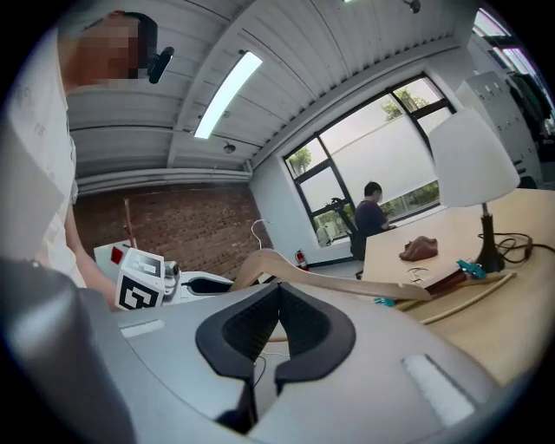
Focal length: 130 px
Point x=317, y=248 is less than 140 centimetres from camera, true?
no
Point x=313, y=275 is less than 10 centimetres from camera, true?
no
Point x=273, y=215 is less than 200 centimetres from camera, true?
no
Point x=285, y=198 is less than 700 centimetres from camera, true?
yes
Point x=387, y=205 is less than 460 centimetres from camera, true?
yes
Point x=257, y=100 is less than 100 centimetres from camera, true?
no
